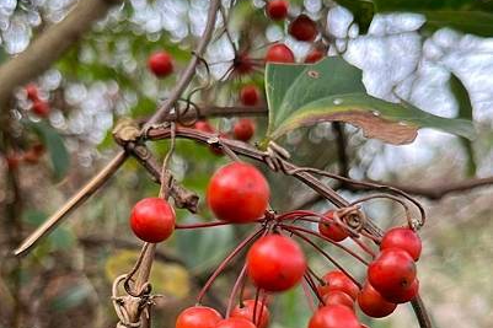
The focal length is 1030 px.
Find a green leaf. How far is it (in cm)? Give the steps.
Pixel: (342, 103)
Edges: (266, 86), (472, 133)
Size in pixels = sqrt((472 - 266)^2 + (133 - 86)^2) = 211 px
Actual size: about 3.8 cm
Distance = focal length * actual size / size in pixels = 1030 * 3.8 / 211 = 18.5 cm
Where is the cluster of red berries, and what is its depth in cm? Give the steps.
Pixel: (283, 275)
Edges: (135, 234), (413, 297)
Size in pixels = sqrt((413 - 135)^2 + (297 - 234)^2) = 285 px
Actual size: about 4.8 cm
Distance = focal length * actual size / size in pixels = 1030 * 4.8 / 285 = 17.3 cm
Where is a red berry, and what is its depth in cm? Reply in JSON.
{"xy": [237, 193], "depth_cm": 15.4}
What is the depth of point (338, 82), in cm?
18.9
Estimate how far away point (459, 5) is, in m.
0.229
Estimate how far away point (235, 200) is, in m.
0.154
